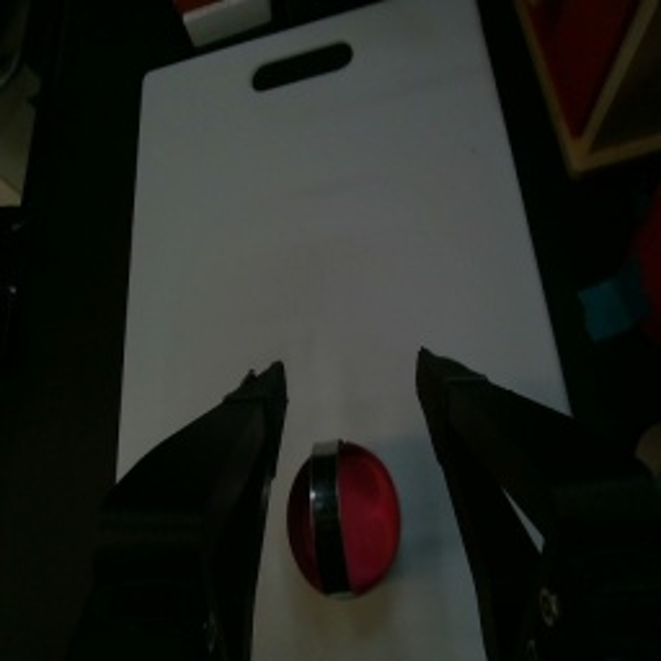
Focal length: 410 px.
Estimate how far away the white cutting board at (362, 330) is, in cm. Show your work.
Physical span ≈ 26.0 cm
Edges: (127, 330), (548, 330)
Apparent span = 548 − 127 = 421 px
Depth = focal length × physical span ÷ apparent span = 410 × 26.0 ÷ 421 = 25.3 cm
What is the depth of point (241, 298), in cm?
26.0
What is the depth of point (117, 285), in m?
0.290
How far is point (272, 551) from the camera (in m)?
0.214
